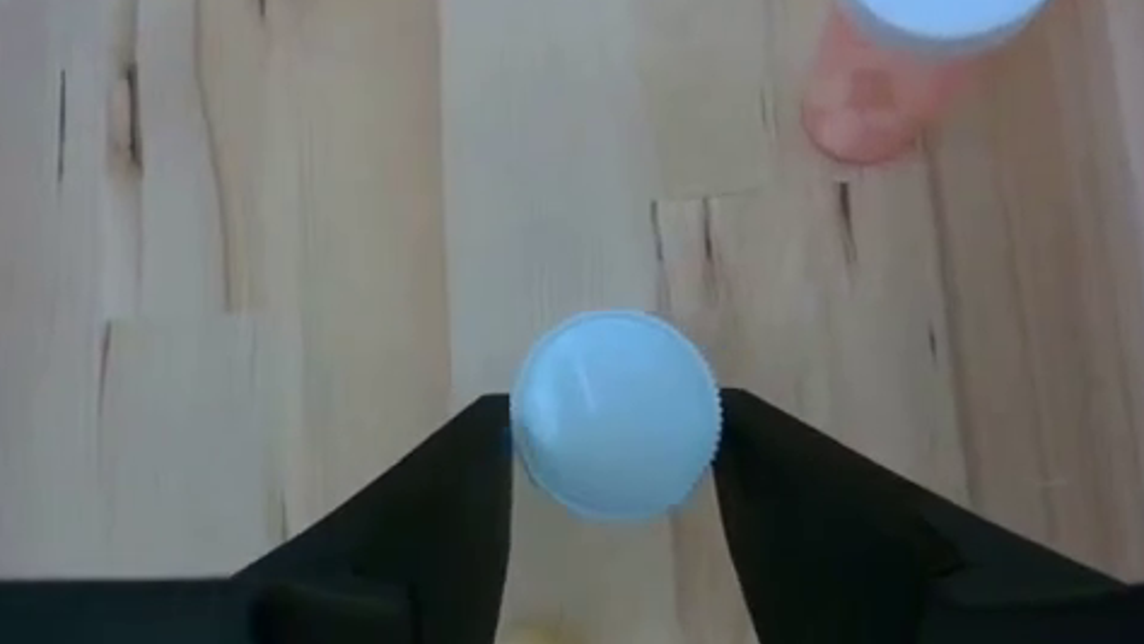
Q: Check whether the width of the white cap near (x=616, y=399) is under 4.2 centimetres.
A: yes
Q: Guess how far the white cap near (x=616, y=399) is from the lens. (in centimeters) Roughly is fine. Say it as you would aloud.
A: nine centimetres
